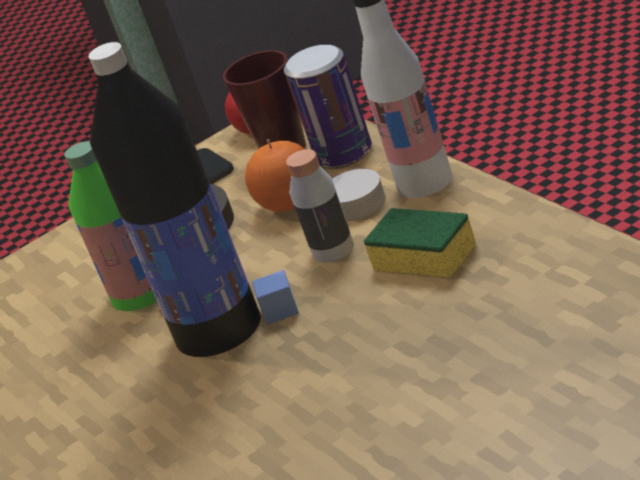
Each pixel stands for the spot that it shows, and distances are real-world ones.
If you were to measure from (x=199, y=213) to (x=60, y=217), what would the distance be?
6.228ft

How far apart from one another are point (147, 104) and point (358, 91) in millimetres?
1997

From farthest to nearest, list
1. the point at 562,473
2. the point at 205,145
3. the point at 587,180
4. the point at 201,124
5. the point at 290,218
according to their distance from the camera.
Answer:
the point at 201,124
the point at 587,180
the point at 205,145
the point at 290,218
the point at 562,473

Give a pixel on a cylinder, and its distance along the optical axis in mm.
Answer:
(359, 193), 1687 mm

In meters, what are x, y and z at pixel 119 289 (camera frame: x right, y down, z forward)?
(-0.203, 0.050, 1.661)

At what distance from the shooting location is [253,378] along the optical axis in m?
1.513

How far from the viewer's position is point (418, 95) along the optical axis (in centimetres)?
163.9

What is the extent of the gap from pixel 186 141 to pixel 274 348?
0.216 meters

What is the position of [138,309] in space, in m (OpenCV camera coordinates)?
(-0.185, 0.071, 1.672)

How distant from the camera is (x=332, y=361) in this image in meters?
1.498

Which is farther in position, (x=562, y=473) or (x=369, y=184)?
(x=369, y=184)

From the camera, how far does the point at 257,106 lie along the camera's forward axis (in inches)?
70.76

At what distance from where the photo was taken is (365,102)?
11.063 feet

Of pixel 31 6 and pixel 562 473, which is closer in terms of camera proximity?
pixel 562 473

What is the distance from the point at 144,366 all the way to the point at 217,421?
0.457ft

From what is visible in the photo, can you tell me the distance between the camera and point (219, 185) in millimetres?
1841

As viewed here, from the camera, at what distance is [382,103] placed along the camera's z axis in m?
1.638

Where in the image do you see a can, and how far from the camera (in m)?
[328, 106], 1.748 m

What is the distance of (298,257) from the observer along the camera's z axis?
1.665 meters
